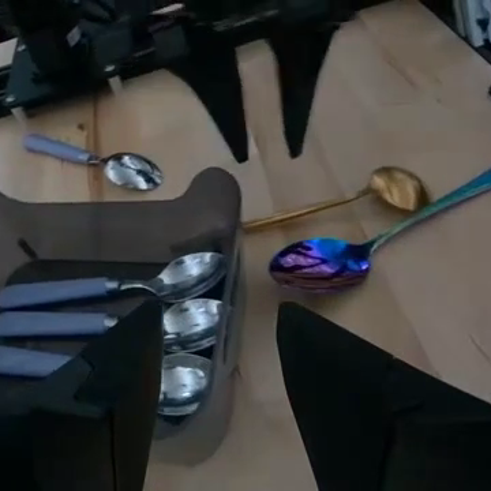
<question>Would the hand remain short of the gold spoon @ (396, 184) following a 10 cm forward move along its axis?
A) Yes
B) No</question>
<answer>A</answer>
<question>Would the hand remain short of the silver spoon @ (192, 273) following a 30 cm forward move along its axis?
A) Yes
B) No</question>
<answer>B</answer>
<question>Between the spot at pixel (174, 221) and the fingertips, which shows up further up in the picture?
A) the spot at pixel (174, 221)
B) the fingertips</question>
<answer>A</answer>
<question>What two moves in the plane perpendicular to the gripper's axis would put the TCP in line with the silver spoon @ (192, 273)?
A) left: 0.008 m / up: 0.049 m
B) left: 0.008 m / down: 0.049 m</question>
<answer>B</answer>
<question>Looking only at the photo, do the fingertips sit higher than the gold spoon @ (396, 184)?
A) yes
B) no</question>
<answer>B</answer>
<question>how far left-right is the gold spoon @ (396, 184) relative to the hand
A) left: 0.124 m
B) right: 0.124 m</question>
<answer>B</answer>
